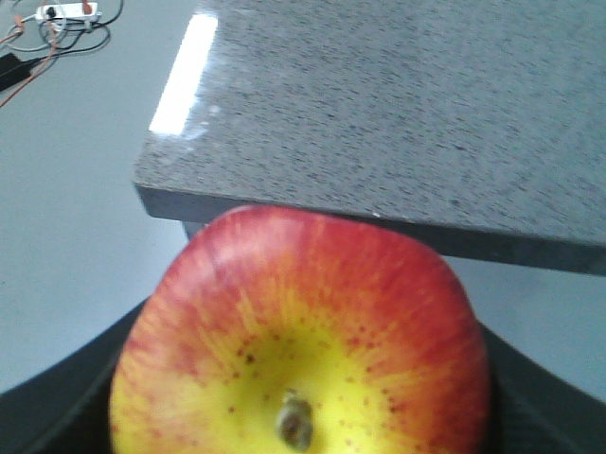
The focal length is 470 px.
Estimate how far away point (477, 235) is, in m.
0.300
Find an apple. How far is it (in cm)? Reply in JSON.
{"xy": [303, 341], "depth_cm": 8.0}
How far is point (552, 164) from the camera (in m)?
0.327
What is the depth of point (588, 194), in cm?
31.3
